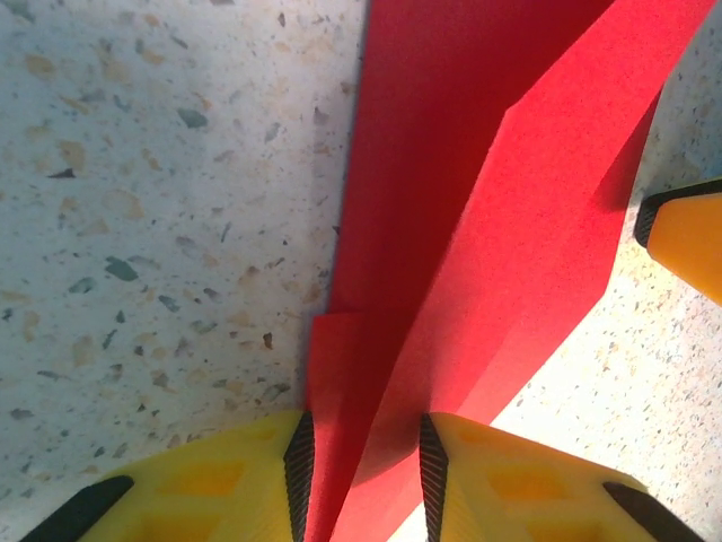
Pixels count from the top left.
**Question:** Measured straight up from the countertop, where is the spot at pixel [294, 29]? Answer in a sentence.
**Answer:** It's 0 mm up.

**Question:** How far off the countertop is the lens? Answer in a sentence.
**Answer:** The camera is at 76 mm.

